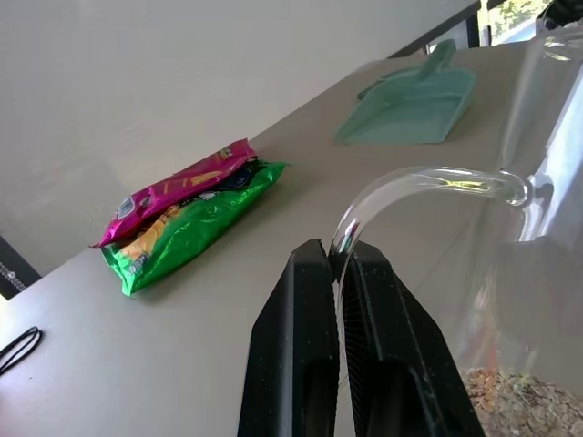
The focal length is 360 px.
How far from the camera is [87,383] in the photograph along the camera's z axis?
256 millimetres

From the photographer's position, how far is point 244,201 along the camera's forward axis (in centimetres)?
36.2

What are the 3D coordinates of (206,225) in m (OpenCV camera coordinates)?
(-0.082, 0.003, 0.347)

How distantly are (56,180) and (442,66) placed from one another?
1.873 feet

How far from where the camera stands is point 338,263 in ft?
0.281

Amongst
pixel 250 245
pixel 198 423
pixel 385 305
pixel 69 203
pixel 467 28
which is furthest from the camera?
pixel 467 28

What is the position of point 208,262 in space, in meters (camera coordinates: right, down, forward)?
(-0.075, 0.037, 0.328)

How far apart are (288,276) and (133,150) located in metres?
0.589

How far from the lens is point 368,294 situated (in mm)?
69

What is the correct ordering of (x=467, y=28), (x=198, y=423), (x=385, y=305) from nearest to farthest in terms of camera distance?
(x=385, y=305) → (x=198, y=423) → (x=467, y=28)

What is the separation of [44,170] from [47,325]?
0.923ft

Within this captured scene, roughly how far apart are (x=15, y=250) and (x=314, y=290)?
0.605m

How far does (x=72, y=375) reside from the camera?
27.0 cm

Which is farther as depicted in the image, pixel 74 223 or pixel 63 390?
pixel 74 223

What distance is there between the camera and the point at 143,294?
0.324 meters

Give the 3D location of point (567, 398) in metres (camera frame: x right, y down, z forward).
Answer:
(0.110, 0.070, 0.140)

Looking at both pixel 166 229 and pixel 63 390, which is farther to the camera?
pixel 166 229

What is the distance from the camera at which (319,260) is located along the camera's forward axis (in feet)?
0.253

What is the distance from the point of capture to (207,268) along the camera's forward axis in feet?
1.055

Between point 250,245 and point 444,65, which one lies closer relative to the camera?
point 250,245

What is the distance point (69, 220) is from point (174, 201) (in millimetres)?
272

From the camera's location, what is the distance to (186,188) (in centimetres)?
39.2

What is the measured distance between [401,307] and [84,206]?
1.988 feet
